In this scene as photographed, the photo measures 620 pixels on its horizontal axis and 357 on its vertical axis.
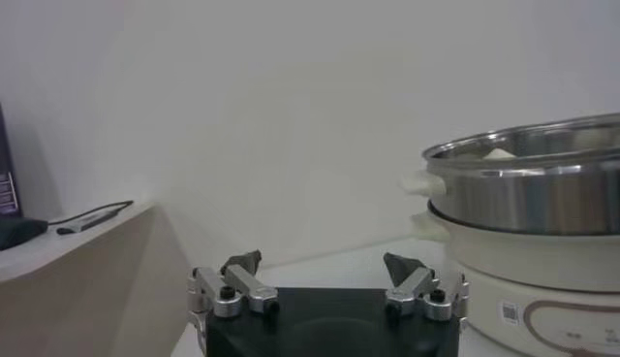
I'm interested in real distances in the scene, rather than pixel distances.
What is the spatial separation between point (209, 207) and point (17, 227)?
310 millimetres

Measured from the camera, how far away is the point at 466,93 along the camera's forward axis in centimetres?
66.0

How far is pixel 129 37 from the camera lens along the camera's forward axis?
24.71 inches

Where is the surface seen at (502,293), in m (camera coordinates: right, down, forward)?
(0.202, 0.120, 0.334)

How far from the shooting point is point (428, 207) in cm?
42.3

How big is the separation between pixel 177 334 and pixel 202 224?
0.919 ft

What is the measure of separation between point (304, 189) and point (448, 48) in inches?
16.30

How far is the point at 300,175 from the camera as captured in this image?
682mm

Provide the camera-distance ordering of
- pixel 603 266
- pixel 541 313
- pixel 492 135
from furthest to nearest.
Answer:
pixel 492 135
pixel 541 313
pixel 603 266

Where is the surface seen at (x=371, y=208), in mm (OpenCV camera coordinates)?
(131, 62, 698)

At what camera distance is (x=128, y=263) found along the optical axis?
2.324 ft

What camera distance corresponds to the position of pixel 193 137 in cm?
66.3

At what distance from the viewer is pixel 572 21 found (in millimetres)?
643

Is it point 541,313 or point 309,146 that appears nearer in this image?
point 541,313

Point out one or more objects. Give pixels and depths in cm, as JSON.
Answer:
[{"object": "steamer", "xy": [528, 195], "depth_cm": 29.2}]

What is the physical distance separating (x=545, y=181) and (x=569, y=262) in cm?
7.8

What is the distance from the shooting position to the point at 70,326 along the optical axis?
2.395ft

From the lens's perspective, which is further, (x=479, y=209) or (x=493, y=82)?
(x=493, y=82)
